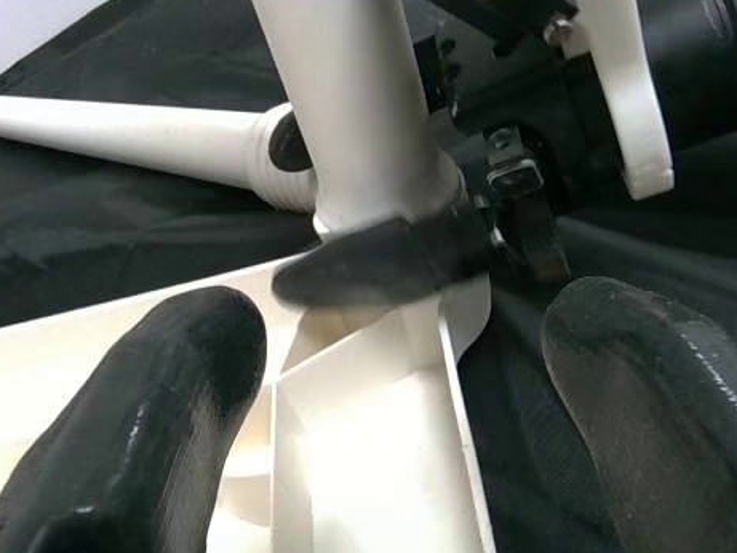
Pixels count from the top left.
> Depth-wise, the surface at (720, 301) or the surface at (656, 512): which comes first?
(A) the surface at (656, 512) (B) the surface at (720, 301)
A
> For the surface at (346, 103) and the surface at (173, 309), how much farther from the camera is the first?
4 inches
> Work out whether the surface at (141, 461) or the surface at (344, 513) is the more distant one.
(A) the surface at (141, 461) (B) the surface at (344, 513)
B
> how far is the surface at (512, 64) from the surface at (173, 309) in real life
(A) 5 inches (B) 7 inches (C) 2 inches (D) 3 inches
A
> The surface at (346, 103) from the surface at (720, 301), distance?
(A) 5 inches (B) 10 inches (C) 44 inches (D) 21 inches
A
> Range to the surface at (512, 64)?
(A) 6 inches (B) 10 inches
A
